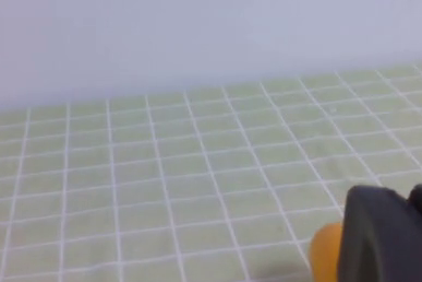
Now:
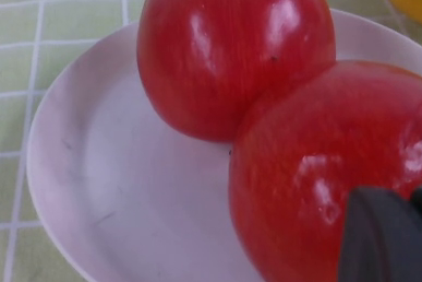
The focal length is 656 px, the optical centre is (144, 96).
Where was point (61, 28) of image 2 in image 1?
out of view
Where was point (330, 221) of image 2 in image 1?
out of view
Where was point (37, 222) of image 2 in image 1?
out of view
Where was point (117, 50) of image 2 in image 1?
out of view
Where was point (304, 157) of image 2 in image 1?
out of view
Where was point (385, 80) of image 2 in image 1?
out of view
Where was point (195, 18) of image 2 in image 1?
out of view
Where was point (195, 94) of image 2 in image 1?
out of view
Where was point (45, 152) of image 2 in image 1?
out of view
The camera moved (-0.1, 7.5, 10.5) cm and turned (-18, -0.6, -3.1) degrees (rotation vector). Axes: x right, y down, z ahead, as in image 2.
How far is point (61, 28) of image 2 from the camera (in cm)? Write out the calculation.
Same point in image 1: out of view, so can't triangulate
Depth by eye ≈ 36.3 cm
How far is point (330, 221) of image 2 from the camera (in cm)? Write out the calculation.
Same point in image 1: out of view, so can't triangulate
Depth by eye ≈ 18.0 cm
